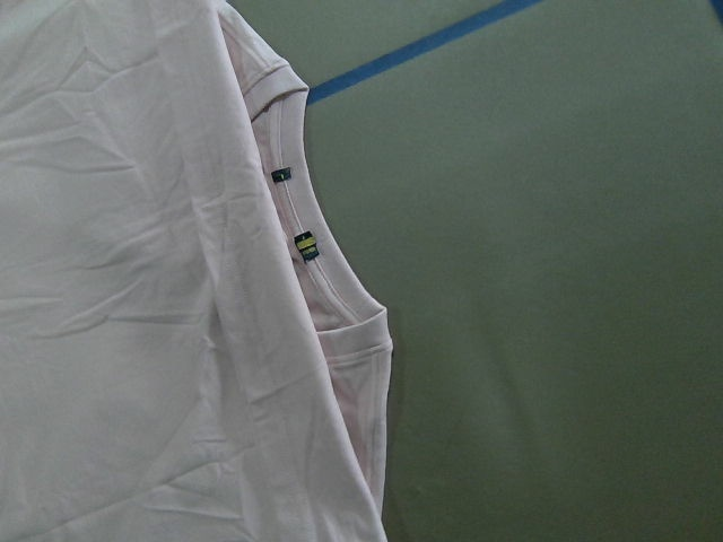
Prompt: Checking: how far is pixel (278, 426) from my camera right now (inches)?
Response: 12.8 inches

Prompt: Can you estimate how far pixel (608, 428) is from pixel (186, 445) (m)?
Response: 0.255 metres

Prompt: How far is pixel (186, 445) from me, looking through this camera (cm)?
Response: 33.4 centimetres

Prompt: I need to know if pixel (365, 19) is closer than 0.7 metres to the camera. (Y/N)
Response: Y

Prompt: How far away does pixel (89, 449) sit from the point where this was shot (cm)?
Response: 34.5 centimetres

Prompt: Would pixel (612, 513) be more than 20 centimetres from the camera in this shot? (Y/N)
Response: Y

